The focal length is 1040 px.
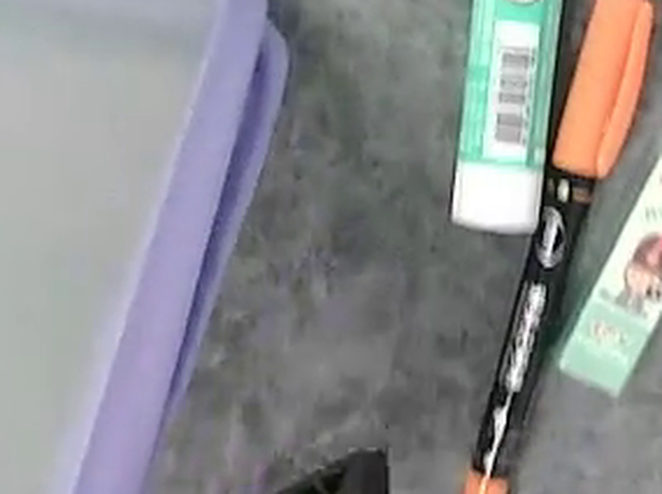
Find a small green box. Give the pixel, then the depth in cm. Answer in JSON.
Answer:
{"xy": [649, 256], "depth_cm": 22.5}

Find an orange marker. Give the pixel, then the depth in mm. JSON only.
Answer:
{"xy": [549, 272], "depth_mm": 234}

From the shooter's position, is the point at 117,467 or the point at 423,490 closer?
the point at 117,467

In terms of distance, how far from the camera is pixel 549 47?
0.737ft

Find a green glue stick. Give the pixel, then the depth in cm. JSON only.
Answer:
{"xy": [516, 26], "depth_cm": 22.2}

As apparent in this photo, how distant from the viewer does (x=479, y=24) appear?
226 mm

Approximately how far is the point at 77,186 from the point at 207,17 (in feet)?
0.166

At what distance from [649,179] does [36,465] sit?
16.1 centimetres

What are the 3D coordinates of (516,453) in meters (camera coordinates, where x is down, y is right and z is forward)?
(0.049, 0.044, 0.244)

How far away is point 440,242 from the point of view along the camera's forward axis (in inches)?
9.71

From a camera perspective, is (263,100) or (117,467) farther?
(263,100)

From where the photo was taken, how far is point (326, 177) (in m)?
0.249

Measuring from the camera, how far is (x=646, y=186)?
22.4cm

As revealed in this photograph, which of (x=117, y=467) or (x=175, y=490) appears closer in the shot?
(x=117, y=467)

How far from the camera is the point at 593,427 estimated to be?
24.6 cm

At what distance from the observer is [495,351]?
0.248 metres

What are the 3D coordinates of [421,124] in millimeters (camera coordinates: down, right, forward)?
(-29, 21, 245)

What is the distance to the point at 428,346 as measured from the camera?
0.819 feet

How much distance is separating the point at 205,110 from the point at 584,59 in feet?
0.269

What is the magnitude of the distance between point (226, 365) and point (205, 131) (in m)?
0.065
